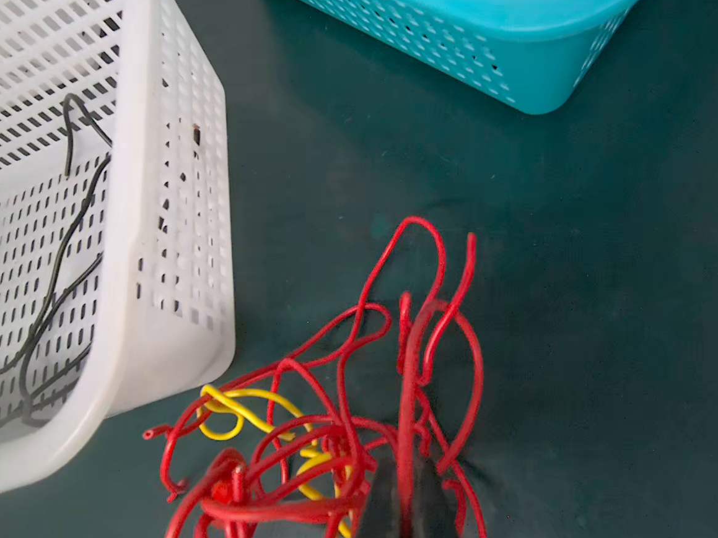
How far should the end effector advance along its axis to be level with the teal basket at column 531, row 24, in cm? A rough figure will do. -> 9 centimetres.
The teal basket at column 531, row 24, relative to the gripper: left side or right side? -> Hmm, right.
